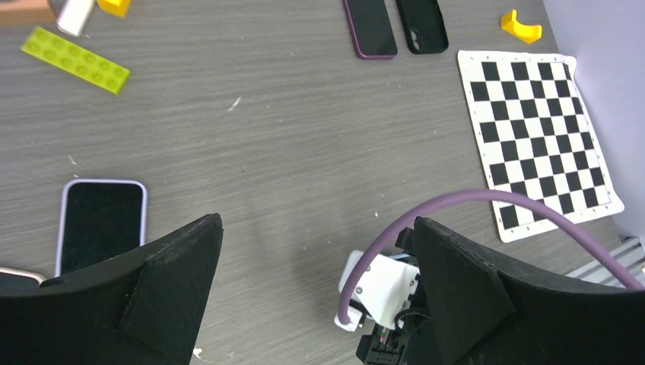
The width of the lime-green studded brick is 31 millimeters.
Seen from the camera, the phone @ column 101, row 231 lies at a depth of 336 millimeters.
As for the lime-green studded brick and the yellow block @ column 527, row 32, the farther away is the yellow block.
